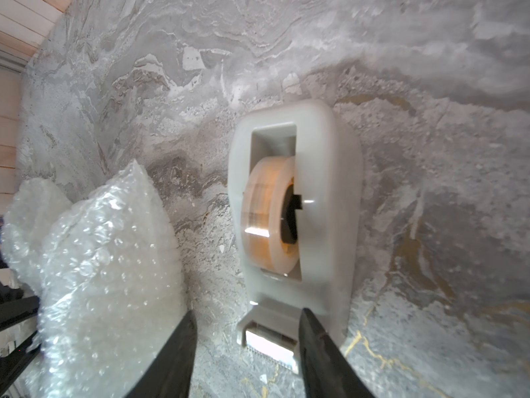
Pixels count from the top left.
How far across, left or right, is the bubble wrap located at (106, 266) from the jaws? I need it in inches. 3.2 left
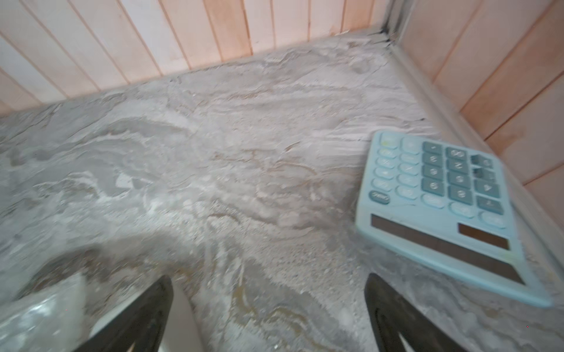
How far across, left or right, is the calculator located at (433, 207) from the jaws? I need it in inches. 5.7 right
